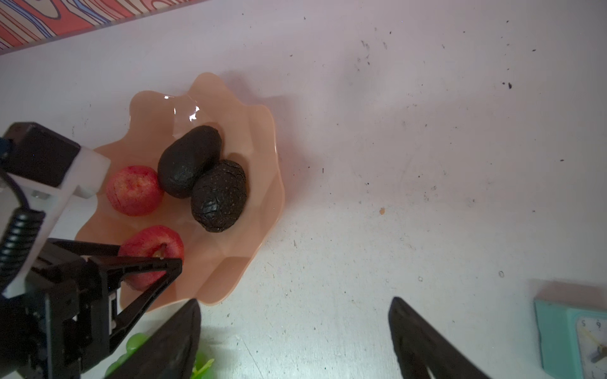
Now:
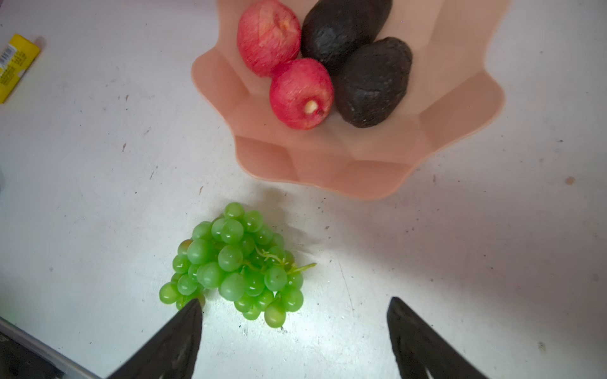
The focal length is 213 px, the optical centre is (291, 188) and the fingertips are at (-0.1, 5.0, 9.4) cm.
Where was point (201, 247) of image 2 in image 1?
out of view
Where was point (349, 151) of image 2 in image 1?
[221, 251]
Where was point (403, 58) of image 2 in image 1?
[227, 179]
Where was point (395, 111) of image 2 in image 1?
[245, 206]
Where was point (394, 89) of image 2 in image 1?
[226, 204]
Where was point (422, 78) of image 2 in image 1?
[255, 179]
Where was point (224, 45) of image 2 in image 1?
[104, 206]
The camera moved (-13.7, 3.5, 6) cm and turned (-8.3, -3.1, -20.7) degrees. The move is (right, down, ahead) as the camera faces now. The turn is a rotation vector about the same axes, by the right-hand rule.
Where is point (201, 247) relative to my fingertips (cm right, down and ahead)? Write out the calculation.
Match in image 1: out of view, so can't triangulate
Depth ~ 17.3 cm
Right of the camera ~ -7.3 cm
Down from the camera ~ 4.4 cm
From the fingertips = (right, down, depth) - fingertips = (-7.3, 4.4, 17.3) - (-0.1, 5.0, 9.4) = (-7.2, -0.6, 7.9) cm
Is that point where the fingertips would close? no
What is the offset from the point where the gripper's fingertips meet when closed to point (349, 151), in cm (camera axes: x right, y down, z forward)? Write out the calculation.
Match in image 1: (221, 251)
Lens distortion: small
With the camera's turn undone = (221, 251) rotated by (8.3, 3.1, 20.7) degrees = (223, 193)
Parallax in x = 223 - 349 = -126 px
Pixels from centre = 223 - 291 = -68 px
Depth = (focal length * move right - pixels from centre * move ahead) / parallax = (213 * (-13.7) - (-68) * 6) / (-126) = (-2918.1 - (-408)) / (-126) = -2510.1 / (-126) = 19.9 cm
Right of the camera ~ 5.4 cm
Down from the camera ~ -3.2 cm
From the fingertips = (right, down, depth) - fingertips = (5.4, -3.2, 19.9) - (-0.1, 5.0, 9.4) = (5.5, -8.2, 10.5) cm
Is that point where the fingertips would close? no
